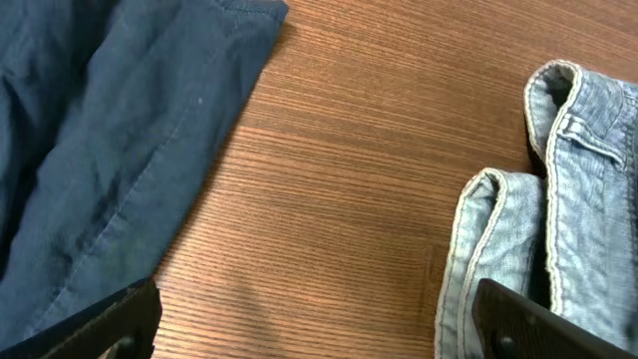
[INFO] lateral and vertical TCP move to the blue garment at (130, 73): 9.0cm to the left; 5.1cm up
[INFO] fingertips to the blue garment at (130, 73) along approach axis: 9.0cm
